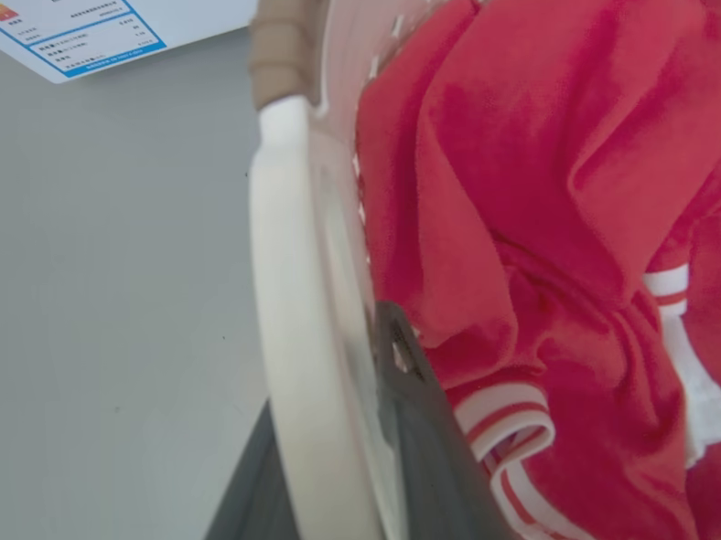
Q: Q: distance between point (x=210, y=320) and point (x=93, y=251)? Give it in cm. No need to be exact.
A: I'd say 6 centimetres.
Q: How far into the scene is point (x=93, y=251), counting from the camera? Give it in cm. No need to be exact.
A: Roughly 21 centimetres from the viewpoint.
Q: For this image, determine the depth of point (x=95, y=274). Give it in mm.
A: I'd say 208 millimetres.
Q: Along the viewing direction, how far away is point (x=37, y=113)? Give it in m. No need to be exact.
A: About 0.21 metres.
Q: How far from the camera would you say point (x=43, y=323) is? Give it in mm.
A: Estimated at 208 millimetres.
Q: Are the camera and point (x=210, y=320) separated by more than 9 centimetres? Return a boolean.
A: True
